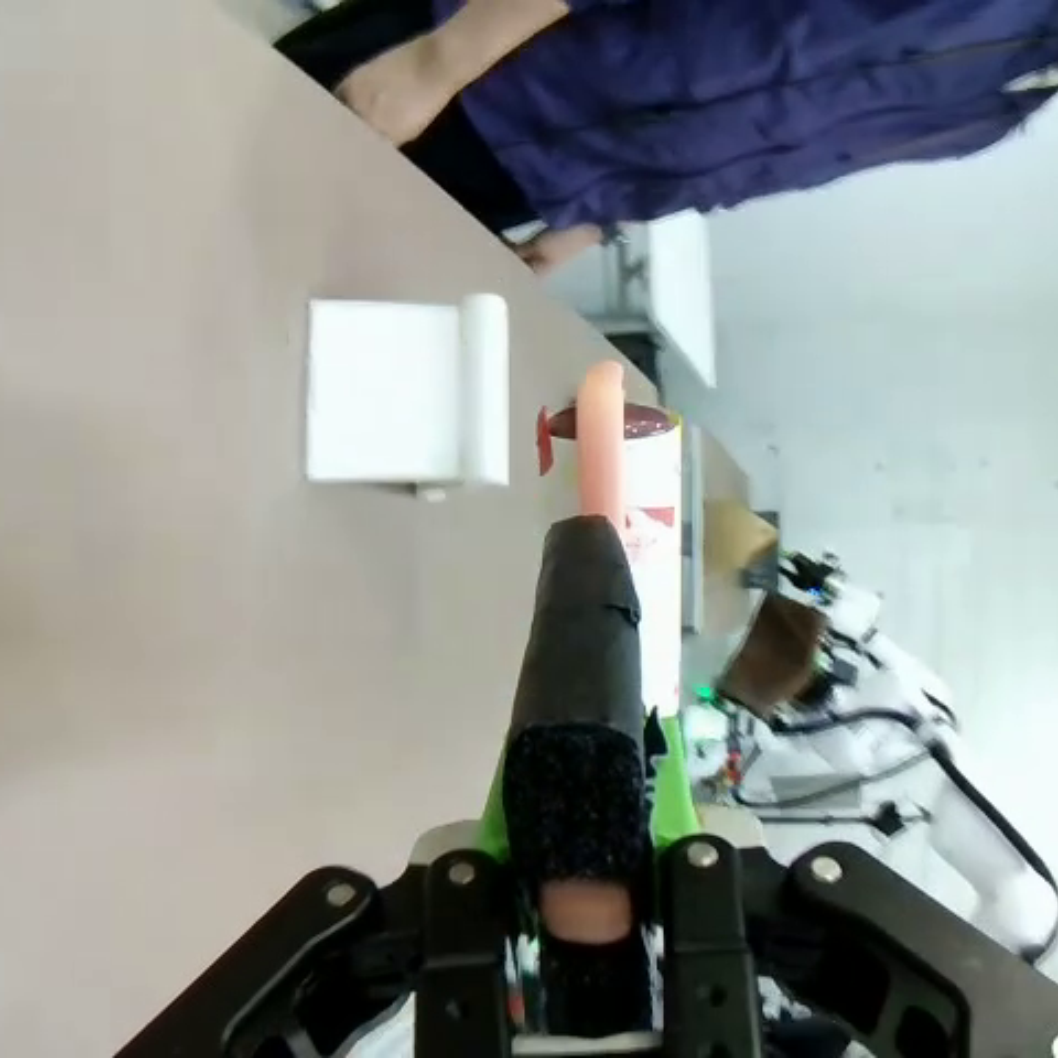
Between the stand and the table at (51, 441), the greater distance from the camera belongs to the stand.
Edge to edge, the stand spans 4 in.
